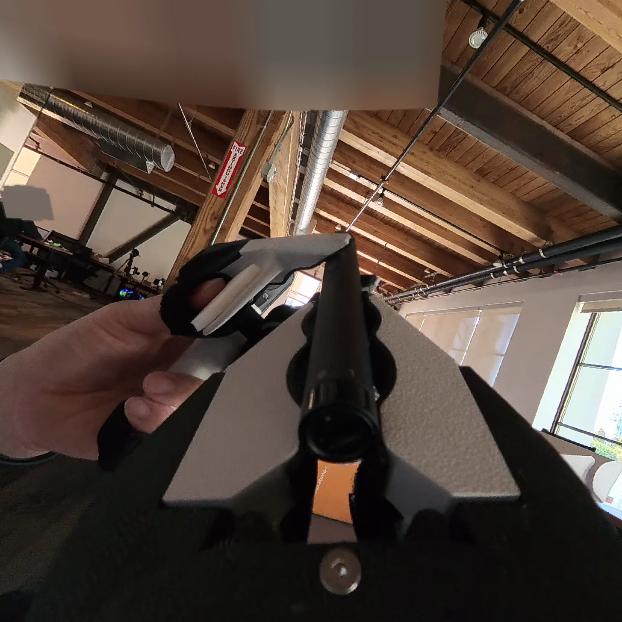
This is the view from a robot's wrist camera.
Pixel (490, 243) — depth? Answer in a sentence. I'd estimate 15.2 feet.
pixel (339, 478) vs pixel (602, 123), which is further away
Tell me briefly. Probably pixel (602, 123).
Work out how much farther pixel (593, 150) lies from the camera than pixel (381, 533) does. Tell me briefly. Around 9.2 feet, I think.
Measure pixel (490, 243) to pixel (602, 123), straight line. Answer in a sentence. I'd say 6.8 feet.
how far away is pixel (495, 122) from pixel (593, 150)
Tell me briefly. Straight line: 3.3 feet.
